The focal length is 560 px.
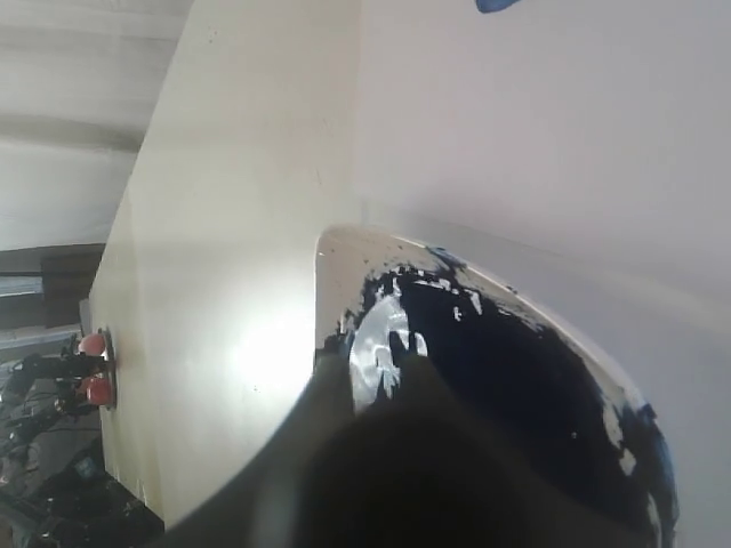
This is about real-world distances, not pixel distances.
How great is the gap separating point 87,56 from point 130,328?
2.224ft

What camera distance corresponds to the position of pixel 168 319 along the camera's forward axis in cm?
93.6

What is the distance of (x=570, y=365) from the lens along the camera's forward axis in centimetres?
20.0

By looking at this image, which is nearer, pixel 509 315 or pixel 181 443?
pixel 509 315

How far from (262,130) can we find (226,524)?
45.4 centimetres

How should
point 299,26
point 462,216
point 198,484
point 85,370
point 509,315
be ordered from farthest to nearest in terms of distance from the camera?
point 85,370
point 198,484
point 299,26
point 462,216
point 509,315

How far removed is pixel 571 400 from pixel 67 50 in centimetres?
98.9

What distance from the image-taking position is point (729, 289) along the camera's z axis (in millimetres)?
165

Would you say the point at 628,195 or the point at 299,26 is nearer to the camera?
the point at 628,195

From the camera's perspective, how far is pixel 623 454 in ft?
0.60

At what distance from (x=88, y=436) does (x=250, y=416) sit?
2723 mm

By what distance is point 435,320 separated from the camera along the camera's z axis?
0.27m

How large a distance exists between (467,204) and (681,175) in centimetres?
10.0

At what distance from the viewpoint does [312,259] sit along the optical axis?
16.44 inches

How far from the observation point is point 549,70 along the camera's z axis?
0.22 meters

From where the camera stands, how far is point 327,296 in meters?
0.35

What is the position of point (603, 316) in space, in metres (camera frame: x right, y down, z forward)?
(0.086, 0.024, 0.202)

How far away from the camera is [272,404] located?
51.4cm

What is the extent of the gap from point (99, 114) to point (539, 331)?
117.7cm

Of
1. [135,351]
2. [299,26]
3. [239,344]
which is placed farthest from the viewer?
[135,351]

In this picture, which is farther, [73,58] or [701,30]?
[73,58]

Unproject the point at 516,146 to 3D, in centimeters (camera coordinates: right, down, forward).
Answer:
(6.3, -4.3, 23.3)

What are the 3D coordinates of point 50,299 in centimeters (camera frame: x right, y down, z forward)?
(-177.4, 28.1, 321.4)
